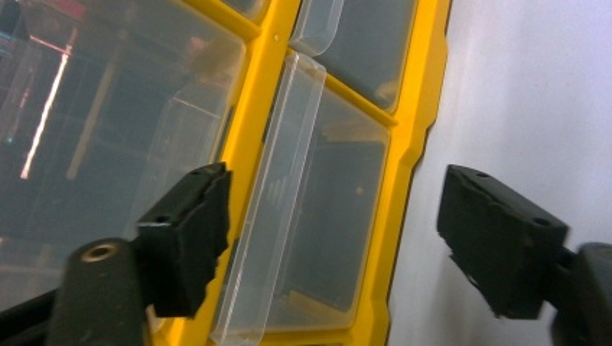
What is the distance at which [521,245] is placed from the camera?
0.072 meters

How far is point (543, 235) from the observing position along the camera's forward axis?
69mm

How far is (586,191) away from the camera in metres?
0.129

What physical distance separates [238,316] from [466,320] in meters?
0.108

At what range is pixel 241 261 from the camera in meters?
0.119

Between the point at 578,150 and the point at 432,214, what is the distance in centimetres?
7.1

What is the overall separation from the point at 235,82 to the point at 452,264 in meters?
0.137

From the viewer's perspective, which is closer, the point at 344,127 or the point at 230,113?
the point at 230,113

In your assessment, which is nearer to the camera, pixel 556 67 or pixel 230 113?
pixel 230 113

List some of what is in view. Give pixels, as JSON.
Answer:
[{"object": "clear drawer", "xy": [270, 209]}]

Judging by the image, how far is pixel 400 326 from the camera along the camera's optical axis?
17.2 cm

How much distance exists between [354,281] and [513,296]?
0.099 meters

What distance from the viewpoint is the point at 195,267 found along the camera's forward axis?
72 mm

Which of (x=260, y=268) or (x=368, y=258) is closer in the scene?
(x=260, y=268)

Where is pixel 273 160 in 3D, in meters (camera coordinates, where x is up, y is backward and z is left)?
(0.005, -0.125, 0.013)

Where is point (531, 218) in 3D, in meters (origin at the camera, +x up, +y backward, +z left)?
(-0.010, -0.072, -0.052)

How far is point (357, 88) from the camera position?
162 mm

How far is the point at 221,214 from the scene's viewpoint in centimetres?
8.6
